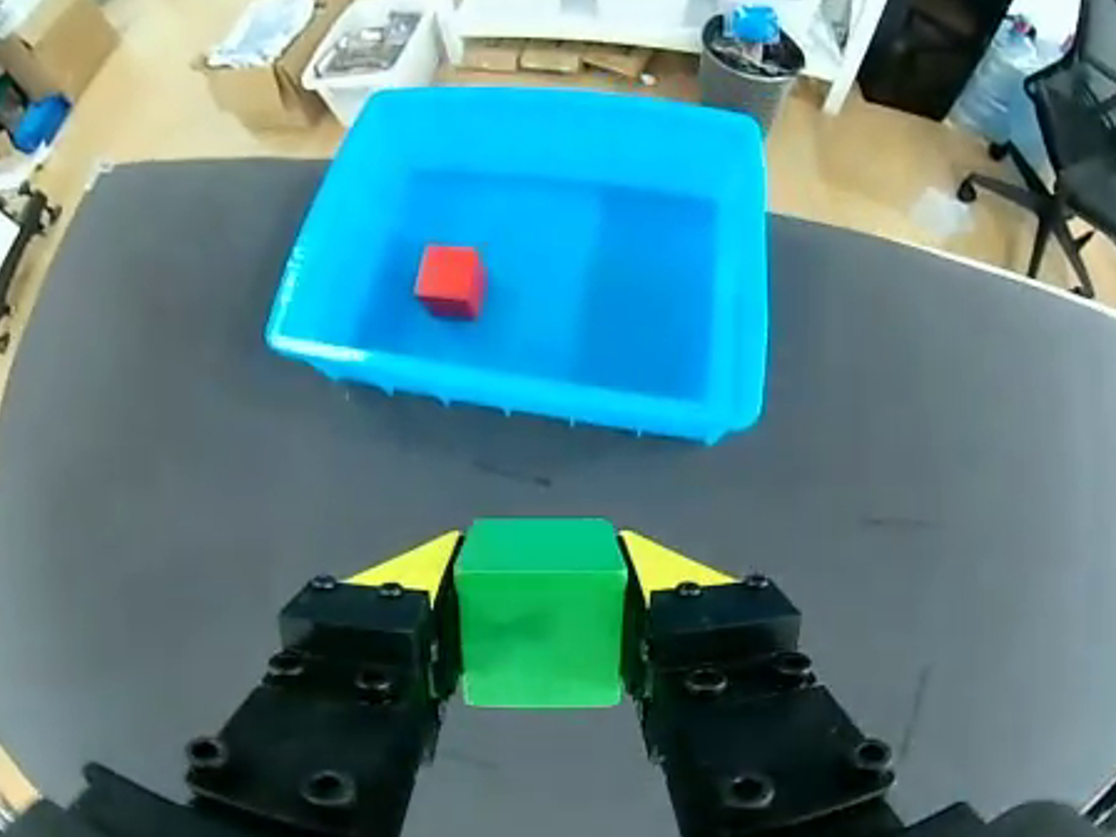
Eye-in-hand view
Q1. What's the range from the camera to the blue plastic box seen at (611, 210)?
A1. around 30.8 cm

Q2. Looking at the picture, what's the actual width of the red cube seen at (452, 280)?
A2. around 3.4 cm

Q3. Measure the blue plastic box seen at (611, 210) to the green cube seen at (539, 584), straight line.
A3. around 25.3 cm

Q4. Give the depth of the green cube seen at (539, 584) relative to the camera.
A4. around 9.2 cm

